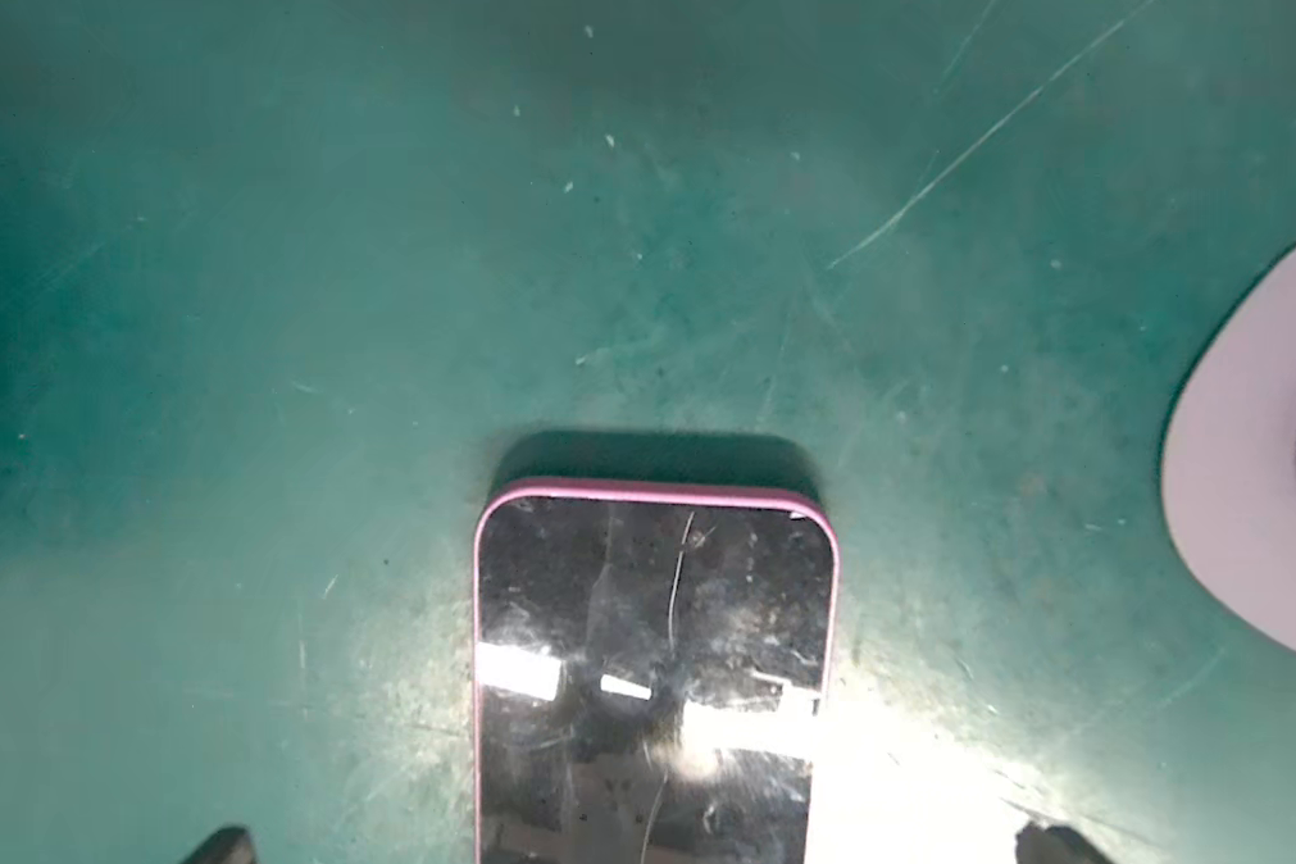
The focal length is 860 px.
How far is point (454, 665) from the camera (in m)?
0.184
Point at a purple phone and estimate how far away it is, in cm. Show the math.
Location: (649, 598)
Endpoints: (477, 795), (807, 813)
Apparent size = √((807 - 477)² + (813 - 795)²) = 330 px
True size ≈ 6.9 cm
Depth = focal length × true size / apparent size = 860 × 6.9 / 330 = 18.0 cm
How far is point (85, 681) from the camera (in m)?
0.186
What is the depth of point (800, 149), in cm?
15.8
